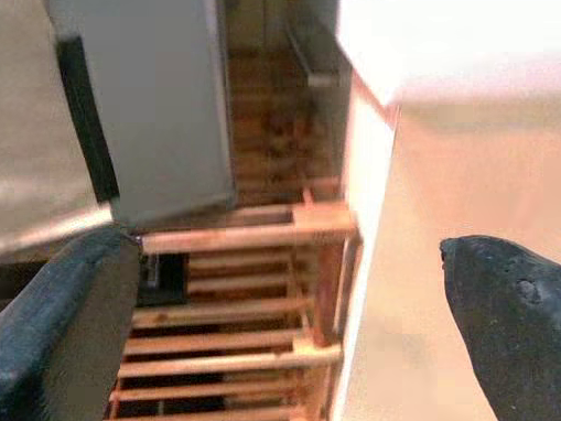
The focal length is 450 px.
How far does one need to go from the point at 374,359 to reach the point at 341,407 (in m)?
0.103

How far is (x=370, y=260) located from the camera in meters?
0.347

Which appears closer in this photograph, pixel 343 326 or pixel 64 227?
pixel 64 227

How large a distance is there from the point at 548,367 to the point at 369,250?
0.278 m

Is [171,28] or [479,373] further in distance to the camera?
[171,28]

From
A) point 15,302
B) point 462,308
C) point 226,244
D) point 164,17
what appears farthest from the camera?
point 226,244

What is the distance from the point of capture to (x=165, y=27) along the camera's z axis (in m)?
0.269

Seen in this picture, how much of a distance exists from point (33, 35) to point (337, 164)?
25.1 cm

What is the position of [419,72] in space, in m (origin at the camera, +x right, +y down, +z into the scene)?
(0.076, -0.075, 0.246)

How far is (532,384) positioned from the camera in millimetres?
73

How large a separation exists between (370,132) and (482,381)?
235mm

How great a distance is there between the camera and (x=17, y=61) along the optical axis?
0.792 feet

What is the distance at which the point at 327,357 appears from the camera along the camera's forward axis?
48.9 cm

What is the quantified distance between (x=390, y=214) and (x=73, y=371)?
0.898 ft

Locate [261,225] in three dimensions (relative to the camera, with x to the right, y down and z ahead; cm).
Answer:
(-1.7, 1.3, 39.9)

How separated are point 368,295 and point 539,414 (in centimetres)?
30.5

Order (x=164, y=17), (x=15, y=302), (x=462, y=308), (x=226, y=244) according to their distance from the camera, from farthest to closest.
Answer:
(x=226, y=244)
(x=164, y=17)
(x=462, y=308)
(x=15, y=302)

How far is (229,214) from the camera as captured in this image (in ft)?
1.258

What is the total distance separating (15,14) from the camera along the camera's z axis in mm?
229

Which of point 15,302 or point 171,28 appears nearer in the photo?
point 15,302

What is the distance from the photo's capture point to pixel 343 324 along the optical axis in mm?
441

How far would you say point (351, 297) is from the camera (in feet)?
1.328

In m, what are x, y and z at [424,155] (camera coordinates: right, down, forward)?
(0.091, -0.034, 0.285)
